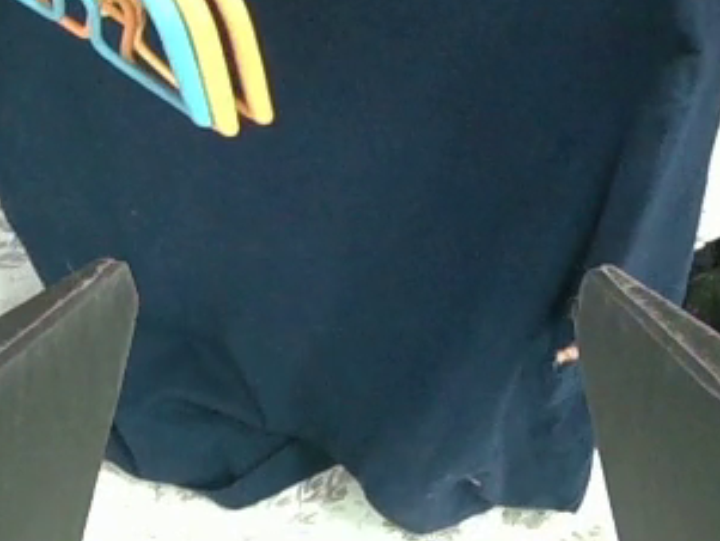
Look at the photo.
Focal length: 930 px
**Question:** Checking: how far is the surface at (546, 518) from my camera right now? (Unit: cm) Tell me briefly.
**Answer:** Roughly 70.0 centimetres from the viewpoint.

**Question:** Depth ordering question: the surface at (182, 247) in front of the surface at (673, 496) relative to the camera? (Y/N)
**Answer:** N

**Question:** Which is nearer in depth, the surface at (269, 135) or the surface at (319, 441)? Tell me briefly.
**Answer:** I'd say the surface at (269, 135).

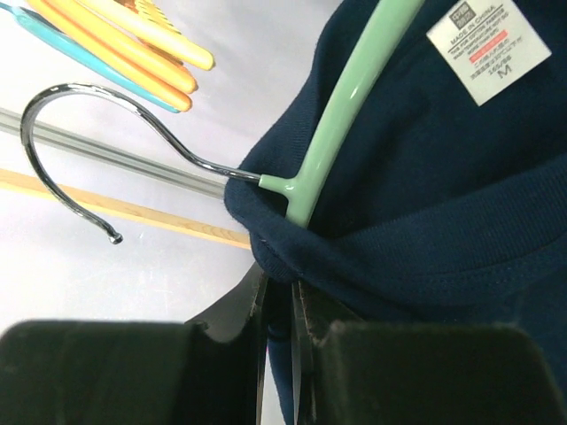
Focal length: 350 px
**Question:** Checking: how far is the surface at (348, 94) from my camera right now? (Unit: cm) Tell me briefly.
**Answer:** Roughly 8.3 centimetres from the viewpoint.

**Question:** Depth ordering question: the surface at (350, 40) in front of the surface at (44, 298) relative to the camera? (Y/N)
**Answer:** Y

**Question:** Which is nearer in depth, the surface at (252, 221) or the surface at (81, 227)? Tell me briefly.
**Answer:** I'd say the surface at (252, 221).

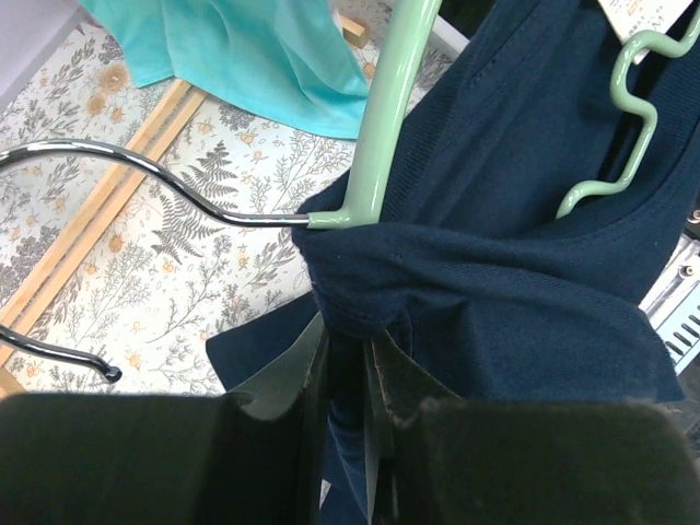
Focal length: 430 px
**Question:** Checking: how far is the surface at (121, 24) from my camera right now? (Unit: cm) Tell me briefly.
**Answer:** Roughly 53.6 centimetres from the viewpoint.

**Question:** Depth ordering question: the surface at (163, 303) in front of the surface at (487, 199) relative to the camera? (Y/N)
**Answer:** N

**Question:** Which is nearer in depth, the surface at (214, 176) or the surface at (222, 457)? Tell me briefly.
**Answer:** I'd say the surface at (222, 457).

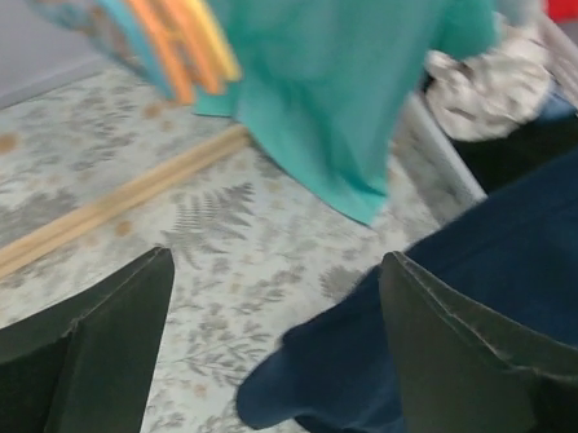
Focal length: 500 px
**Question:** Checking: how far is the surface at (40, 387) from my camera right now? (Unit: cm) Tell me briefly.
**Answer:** Roughly 7.3 centimetres from the viewpoint.

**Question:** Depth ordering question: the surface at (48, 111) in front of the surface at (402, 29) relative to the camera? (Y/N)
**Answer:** N

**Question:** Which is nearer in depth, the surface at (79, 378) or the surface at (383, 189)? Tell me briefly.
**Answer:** I'd say the surface at (79, 378).

